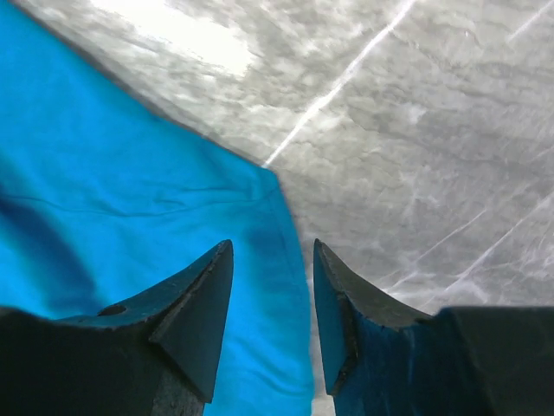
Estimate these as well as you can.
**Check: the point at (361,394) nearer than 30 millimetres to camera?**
no

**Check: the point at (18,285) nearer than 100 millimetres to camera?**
no

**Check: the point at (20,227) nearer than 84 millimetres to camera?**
no

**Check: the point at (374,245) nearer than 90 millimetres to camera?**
no

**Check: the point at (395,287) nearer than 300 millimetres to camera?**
yes

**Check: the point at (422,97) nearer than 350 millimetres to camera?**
yes

